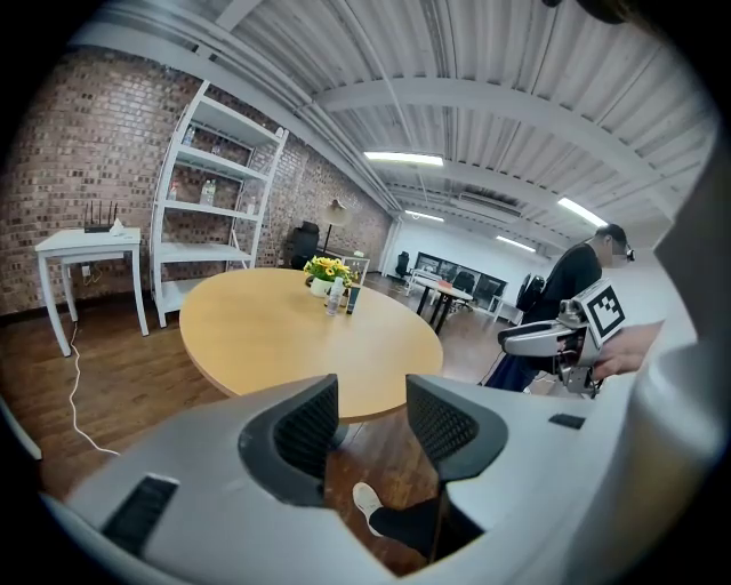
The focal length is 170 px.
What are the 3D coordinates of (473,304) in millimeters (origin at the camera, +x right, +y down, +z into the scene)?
(3724, 609, 5604)

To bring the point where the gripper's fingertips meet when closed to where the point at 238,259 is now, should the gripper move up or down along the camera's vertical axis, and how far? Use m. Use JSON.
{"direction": "up", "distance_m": 0.334}

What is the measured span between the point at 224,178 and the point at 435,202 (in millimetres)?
4729

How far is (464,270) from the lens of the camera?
5428 millimetres

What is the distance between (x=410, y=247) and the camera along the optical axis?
5.991 metres

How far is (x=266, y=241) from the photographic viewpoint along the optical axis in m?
2.366

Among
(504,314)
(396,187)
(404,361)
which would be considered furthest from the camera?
(504,314)

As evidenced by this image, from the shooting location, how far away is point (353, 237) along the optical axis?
458.9cm

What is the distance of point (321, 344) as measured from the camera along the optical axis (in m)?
0.444

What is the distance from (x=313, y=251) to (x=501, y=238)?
216.69 inches

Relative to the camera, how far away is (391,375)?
0.402 meters

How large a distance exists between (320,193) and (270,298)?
10.000ft

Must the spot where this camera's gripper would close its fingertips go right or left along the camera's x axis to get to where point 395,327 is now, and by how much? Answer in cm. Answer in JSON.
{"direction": "right", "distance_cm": 10.2}

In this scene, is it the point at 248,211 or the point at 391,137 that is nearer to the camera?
the point at 248,211

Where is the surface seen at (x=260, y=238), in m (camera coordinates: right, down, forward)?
(-1.598, -0.730, 2.259)

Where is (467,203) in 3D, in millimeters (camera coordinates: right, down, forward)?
(2257, -1917, 3415)

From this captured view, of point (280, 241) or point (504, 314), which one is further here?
point (504, 314)

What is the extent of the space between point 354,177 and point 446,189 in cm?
227.9

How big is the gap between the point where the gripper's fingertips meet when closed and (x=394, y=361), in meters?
0.390

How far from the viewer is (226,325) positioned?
14.57 inches

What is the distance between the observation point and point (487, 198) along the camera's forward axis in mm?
3064

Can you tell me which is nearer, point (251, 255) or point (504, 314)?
point (251, 255)

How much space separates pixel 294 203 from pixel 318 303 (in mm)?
2569

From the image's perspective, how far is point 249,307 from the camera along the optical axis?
0.487m

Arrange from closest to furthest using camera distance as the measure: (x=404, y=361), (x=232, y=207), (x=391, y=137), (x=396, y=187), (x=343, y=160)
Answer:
(x=404, y=361) < (x=232, y=207) < (x=391, y=137) < (x=343, y=160) < (x=396, y=187)

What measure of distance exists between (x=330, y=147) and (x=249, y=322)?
348.9cm

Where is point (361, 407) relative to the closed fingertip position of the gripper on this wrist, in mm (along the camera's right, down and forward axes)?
(-22, 174, 178)
